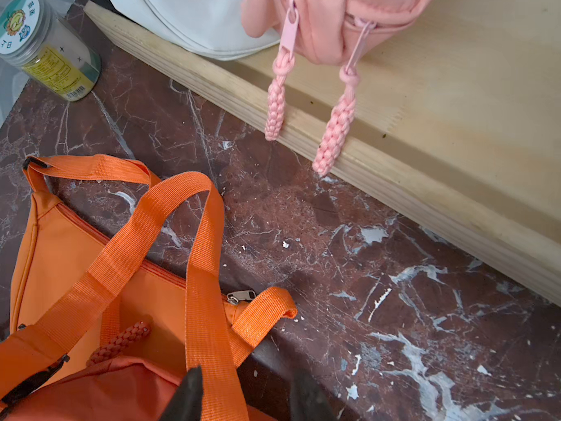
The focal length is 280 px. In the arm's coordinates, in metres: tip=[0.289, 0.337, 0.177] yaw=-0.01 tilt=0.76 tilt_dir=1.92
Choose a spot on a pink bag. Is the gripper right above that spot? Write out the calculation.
Pink bag: pixel (334, 15)
Where the gripper would land: (304, 327)
Error right in the picture ≈ 0.038 m
Error up in the picture ≈ 0.162 m
Picture right, in the arm's axes = (cos(yaw), sin(yaw)) = (cos(-0.01), sin(-0.01)) = (1.000, -0.010)
Picture up, in the arm's axes = (-sin(yaw), cos(yaw)) = (0.010, 1.000)
Move = error right × picture right + error up × picture up = 0.038 × (1.000, -0.010) + 0.162 × (0.010, 1.000) = (0.040, 0.162) m
Target = tip + move = (0.289, 0.337) + (0.040, 0.162) = (0.329, 0.499) m
Length of the move = √(0.040² + 0.162²) = 0.167 m
Lined up (within 0.02 m)? 0.167 ≥ 0.02, so no
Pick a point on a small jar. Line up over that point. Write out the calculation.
Small jar: pixel (37, 43)
Where the gripper would land: (304, 327)
Error right in the picture ≈ -0.278 m
Error up in the picture ≈ 0.286 m
Picture right, in the arm's axes = (cos(yaw), sin(yaw)) = (cos(-0.01), sin(-0.01)) = (1.000, -0.010)
Picture up, in the arm's axes = (-sin(yaw), cos(yaw)) = (0.010, 1.000)
Move = error right × picture right + error up × picture up = -0.278 × (1.000, -0.010) + 0.286 × (0.010, 1.000) = (-0.275, 0.289) m
Target = tip + move = (0.289, 0.337) + (-0.275, 0.289) = (0.014, 0.626) m
Length of the move = √((-0.275)² + 0.289²) = 0.399 m
Lined up before moving (within 0.02 m)? 0.399 ≥ 0.02, so no
